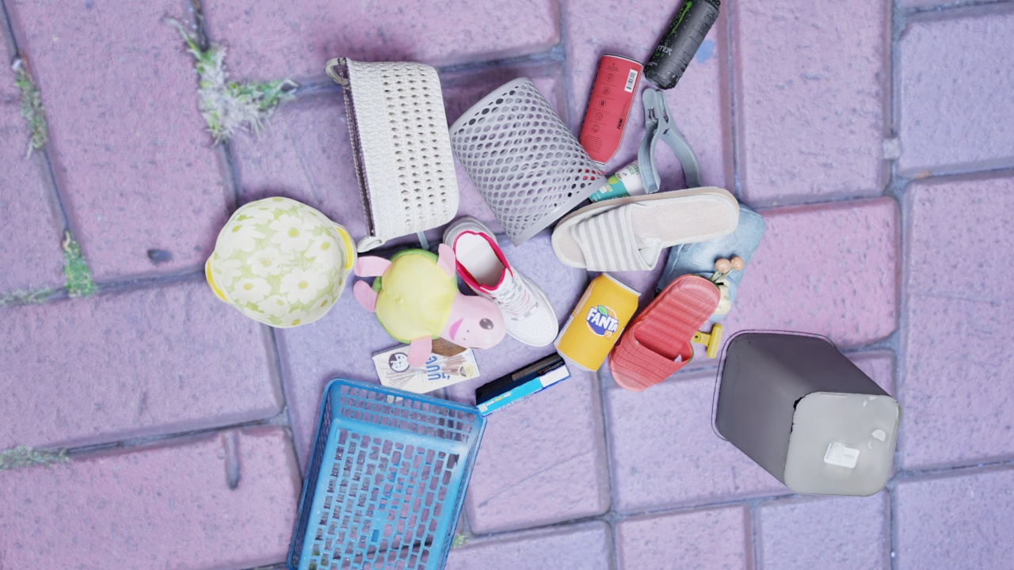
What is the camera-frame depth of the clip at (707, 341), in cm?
115.3
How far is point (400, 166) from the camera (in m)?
0.902
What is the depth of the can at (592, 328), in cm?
110.5
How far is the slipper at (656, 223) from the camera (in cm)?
103.4
